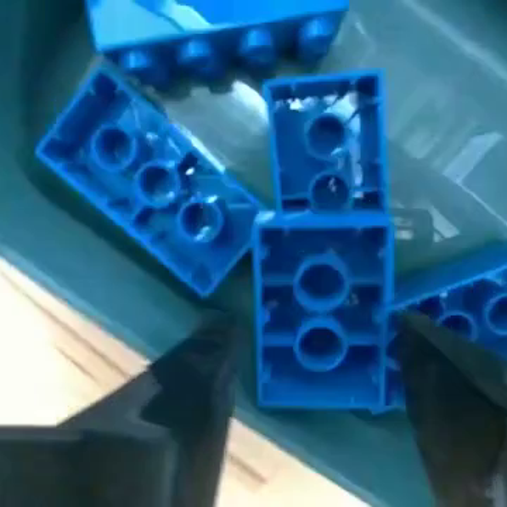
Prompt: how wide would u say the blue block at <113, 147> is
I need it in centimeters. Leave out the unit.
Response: 3.2

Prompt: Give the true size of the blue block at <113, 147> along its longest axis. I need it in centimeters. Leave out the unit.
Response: 6.5

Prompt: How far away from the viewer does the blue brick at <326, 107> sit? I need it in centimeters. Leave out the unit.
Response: 13.2

